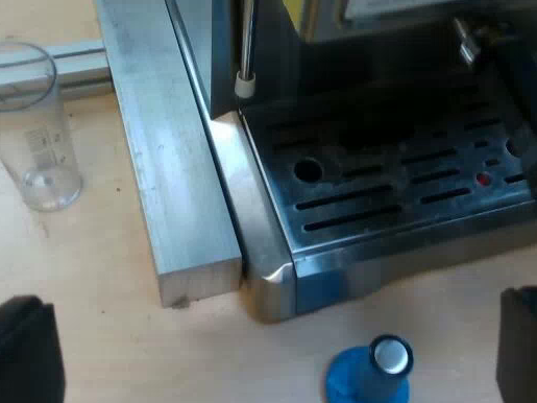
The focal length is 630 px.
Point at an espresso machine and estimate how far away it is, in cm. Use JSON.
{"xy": [399, 180], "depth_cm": 41.0}
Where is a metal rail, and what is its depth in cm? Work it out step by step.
Position in the image: (153, 138)
Endpoints: (122, 119), (196, 102)
Size in pixels = √((196 - 122)² + (119 - 102)²) = 76 px
Real size ≈ 5.1 cm
Distance = focal length × real size / size in pixels = 630 × 5.1 / 76 = 42.3 cm
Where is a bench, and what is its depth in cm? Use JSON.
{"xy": [87, 273], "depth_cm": 41.9}
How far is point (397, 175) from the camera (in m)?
0.412
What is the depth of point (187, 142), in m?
0.416
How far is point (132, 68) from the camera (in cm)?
44.5
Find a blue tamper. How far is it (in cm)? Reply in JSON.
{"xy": [367, 385], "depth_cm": 35.1}
